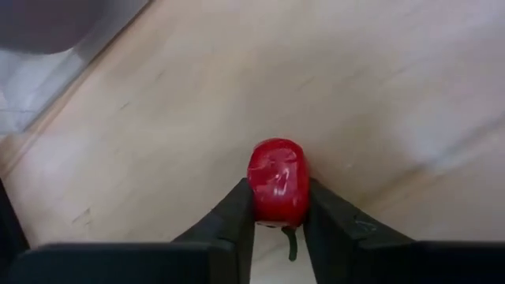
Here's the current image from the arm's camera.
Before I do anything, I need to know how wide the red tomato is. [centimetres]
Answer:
Approximately 2.1 centimetres
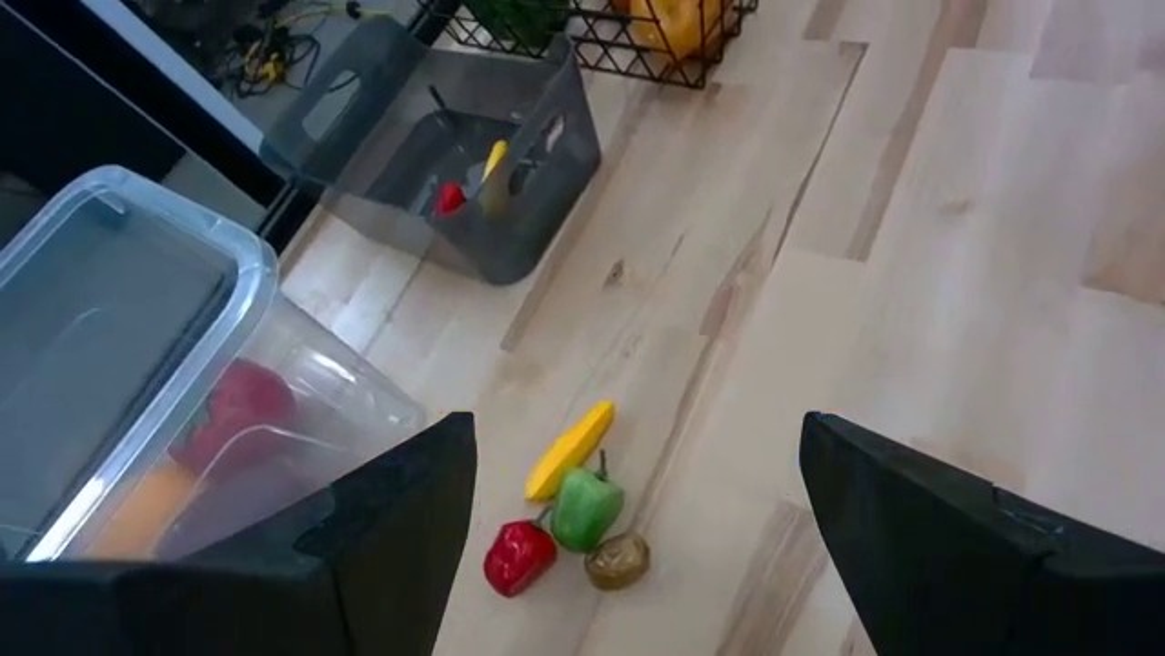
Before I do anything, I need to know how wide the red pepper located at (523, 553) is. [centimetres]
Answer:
Approximately 3.4 centimetres
